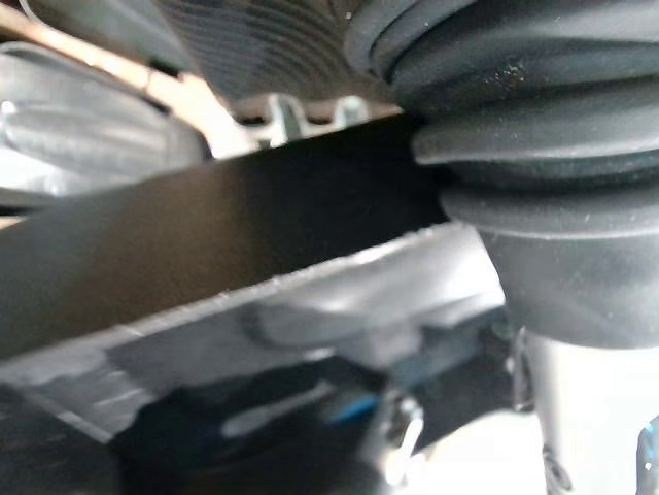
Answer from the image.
### Tell me the distance between the camera and pixel (21, 466). Use mm. Leave out the unit.
84

### Can you tell if pixel (26, 345) is more than 100 millimeters away from the camera?
nope

### Pixel (600, 227) is it farther from camera than pixel (10, 423)?
nope

### Guess how far pixel (83, 246) is from the lens. Use mm. Leave out the unit.
89

### Are the camera and pixel (571, 249) more than 150 millimeters apart?
nope

### Say the depth of pixel (490, 98). Use mm. Leave out the unit.
63

